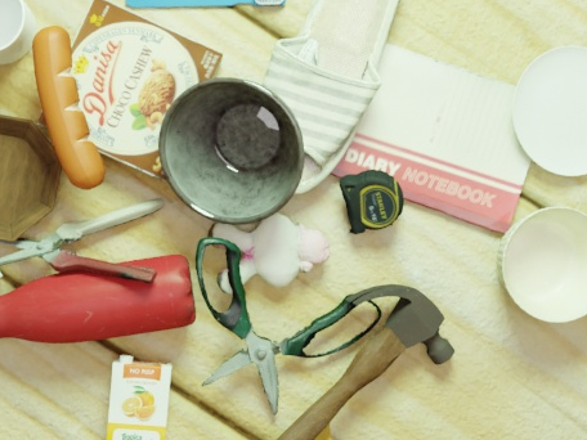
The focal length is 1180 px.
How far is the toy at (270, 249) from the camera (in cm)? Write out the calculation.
Opposite edges: (211, 231), (329, 256)
Physical size parallel to the image plane ≈ 12.2 cm
Size in the image = √((329 - 211)² + (256 - 231)²) = 121 px
Depth = focal length × physical size / size in the image = 1180 × 12.2 / 121 = 119.0 cm
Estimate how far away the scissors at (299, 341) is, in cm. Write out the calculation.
Opposite edges: (197, 244), (380, 323)
Physical size parallel to the image plane ≈ 20.0 cm
Size in the image = √((380 - 197)² + (323 - 244)²) = 199 px
Depth = focal length × physical size / size in the image = 1180 × 20.0 / 199 = 118.6 cm
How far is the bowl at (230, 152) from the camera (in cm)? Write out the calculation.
Opposite edges: (230, 77), (230, 224)
Physical size parallel to the image plane ≈ 14.3 cm
Size in the image = 224 - 77 = 147 px
Depth = focal length × physical size / size in the image = 1180 × 14.3 / 147 = 114.8 cm
